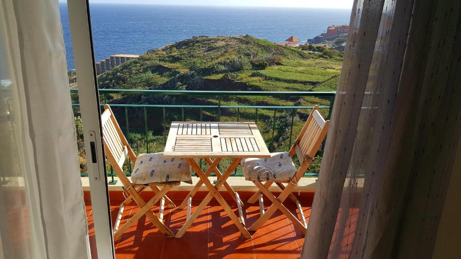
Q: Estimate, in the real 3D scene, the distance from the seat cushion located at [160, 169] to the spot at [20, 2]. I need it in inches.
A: 64.9
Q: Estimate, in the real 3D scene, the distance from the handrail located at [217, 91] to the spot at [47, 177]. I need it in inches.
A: 76.7
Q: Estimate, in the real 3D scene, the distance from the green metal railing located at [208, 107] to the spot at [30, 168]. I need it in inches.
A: 81.7
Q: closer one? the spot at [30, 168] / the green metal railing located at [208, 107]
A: spot at [30, 168]
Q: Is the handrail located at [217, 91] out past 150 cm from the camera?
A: Yes.
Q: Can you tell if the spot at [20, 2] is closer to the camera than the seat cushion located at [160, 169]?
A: Yes.
